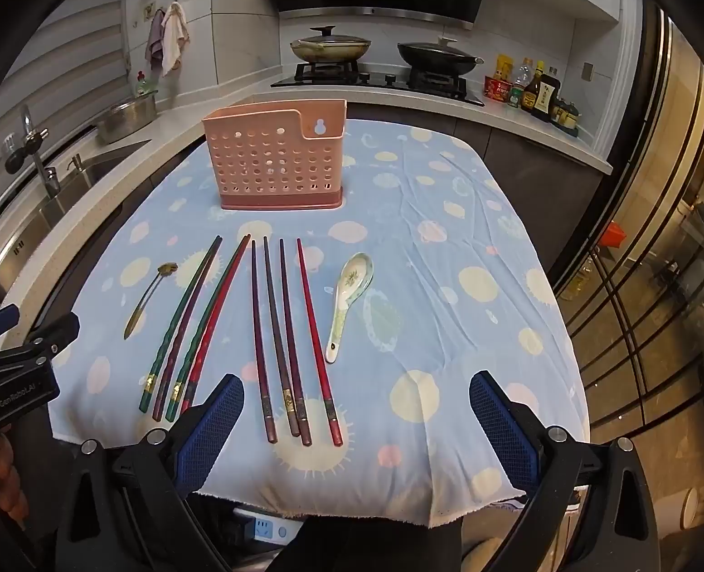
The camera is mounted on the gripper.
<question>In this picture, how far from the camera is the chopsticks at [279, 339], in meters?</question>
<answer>0.251 meters.</answer>
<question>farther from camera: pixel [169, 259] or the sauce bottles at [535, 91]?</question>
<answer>The sauce bottles at [535, 91].</answer>
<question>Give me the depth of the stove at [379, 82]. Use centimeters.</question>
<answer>80.9 centimeters.</answer>
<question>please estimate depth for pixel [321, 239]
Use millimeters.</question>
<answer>341 millimeters.</answer>
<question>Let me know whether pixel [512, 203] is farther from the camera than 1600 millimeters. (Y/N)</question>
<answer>N.</answer>
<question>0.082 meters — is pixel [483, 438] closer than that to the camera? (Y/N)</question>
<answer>N.</answer>
